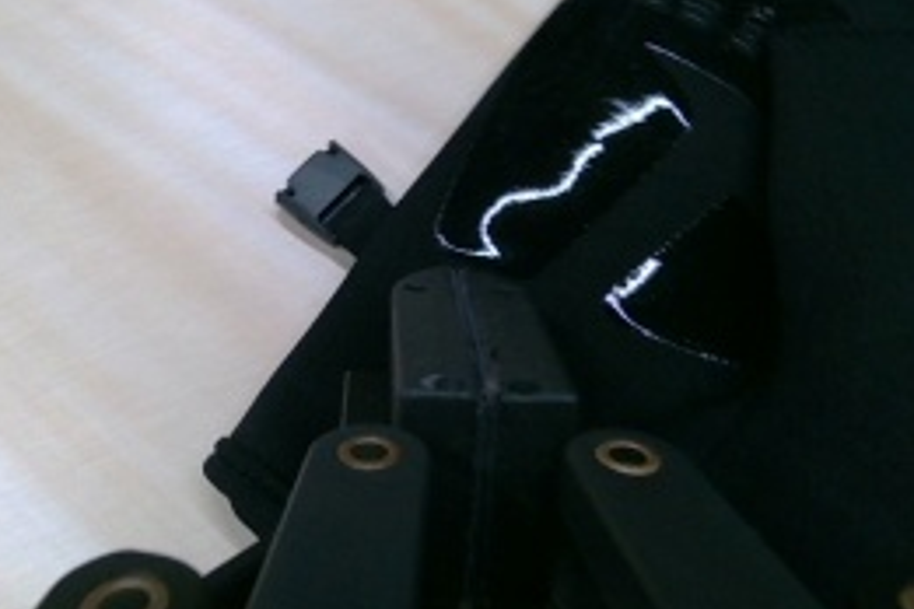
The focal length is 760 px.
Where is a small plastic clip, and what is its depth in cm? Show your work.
Pixel: (334, 187)
Edges: (312, 228), (363, 165)
Span in the image = sqrt((363 - 312)^2 + (228 - 165)^2) = 81 px
Real span: about 1.3 cm
Distance from the camera = focal length * real span / span in the image = 760 * 1.3 / 81 = 12.2 cm
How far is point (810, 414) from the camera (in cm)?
10.4
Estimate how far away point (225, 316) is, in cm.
12.1
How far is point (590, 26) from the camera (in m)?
0.132
